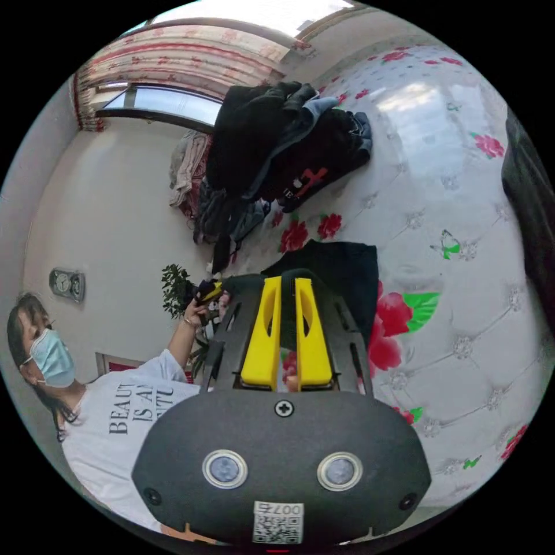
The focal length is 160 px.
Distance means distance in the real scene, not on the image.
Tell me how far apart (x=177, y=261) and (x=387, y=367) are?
1896mm

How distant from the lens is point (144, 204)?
4.194 feet

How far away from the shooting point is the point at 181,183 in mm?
1107

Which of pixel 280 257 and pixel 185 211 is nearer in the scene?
pixel 280 257

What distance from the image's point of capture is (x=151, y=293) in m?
1.408

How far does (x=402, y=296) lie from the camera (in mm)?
265

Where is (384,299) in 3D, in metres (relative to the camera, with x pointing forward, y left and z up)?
(0.295, -0.220, -0.033)

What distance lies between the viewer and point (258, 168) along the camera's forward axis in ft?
1.428

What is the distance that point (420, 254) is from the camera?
0.806 ft

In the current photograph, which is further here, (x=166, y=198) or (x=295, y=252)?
(x=166, y=198)

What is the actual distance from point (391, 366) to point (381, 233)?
0.953 feet

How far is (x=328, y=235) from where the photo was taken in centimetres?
47.2

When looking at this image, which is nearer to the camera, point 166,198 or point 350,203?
point 350,203

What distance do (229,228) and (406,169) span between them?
3.004 feet

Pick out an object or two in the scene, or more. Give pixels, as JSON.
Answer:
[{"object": "dark garment", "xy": [529, 191]}, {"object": "quilted cover", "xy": [462, 243]}, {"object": "white shirt", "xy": [115, 428]}]

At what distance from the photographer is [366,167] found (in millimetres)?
382

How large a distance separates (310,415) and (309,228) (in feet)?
1.883

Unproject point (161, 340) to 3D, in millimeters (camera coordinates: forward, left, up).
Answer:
(1487, 1318, -646)
